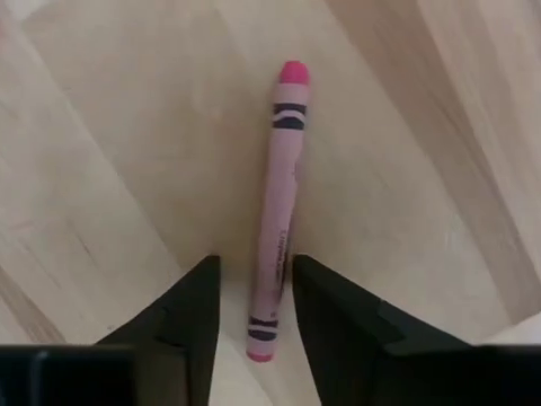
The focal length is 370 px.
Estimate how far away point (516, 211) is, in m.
0.104
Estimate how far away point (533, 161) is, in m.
0.101
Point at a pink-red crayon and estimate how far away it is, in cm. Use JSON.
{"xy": [293, 86], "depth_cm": 9.6}
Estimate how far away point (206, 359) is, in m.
0.077
